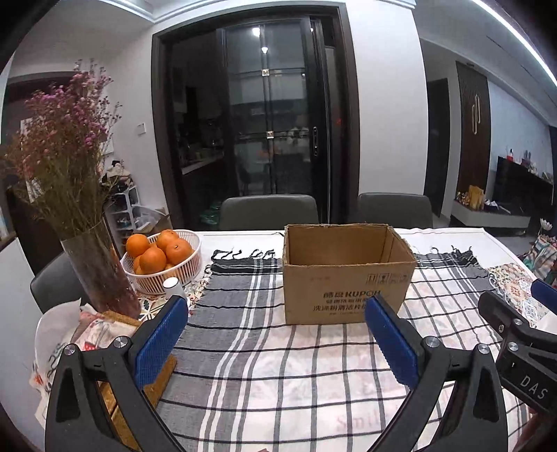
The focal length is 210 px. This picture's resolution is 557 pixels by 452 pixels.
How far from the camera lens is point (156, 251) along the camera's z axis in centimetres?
46.4

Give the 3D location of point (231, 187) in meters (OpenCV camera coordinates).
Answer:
(-0.359, -0.396, 1.661)

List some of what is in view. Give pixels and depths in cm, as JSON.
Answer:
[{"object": "open brown cardboard box", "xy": [348, 278], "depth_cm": 32.7}, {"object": "small white bottle", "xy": [172, 287], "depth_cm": 41.6}, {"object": "checked tablecloth", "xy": [279, 365], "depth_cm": 31.9}]

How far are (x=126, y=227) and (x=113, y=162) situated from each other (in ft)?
2.154

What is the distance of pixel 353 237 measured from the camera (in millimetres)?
450

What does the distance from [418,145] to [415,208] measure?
0.908 m

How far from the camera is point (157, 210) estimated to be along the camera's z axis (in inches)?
64.95

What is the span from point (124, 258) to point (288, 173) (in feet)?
4.406

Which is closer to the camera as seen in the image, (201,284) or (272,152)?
(201,284)

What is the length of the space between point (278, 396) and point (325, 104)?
165.9cm

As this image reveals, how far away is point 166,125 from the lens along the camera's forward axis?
1.433 m

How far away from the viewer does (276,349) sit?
13.80 inches

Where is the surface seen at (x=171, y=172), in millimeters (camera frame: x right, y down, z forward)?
(-888, -542, 1601)

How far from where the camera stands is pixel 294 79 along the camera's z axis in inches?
49.61

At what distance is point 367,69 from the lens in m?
1.052

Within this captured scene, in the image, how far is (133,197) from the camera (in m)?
1.581

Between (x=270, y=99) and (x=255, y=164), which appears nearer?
(x=270, y=99)

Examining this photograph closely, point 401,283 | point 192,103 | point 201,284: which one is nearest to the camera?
point 401,283
